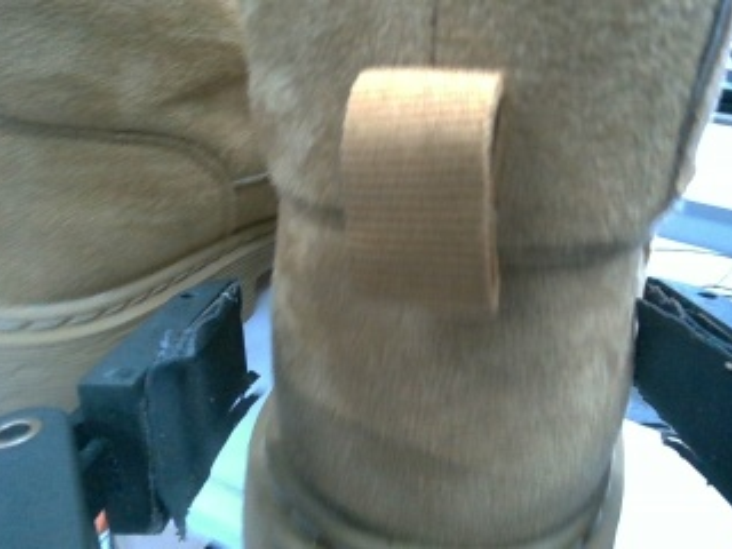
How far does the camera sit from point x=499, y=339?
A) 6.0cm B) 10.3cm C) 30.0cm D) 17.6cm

A) 6.0cm

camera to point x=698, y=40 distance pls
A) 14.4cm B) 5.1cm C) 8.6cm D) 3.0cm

B) 5.1cm

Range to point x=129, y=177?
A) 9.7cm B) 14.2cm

B) 14.2cm

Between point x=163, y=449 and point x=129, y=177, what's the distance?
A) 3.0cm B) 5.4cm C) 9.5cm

C) 9.5cm

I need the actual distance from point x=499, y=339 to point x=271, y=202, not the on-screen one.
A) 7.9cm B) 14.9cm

B) 14.9cm

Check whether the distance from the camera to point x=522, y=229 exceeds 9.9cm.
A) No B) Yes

A) No

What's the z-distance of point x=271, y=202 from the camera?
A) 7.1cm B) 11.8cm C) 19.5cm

C) 19.5cm

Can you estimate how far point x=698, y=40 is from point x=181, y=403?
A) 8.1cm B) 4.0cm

A) 8.1cm

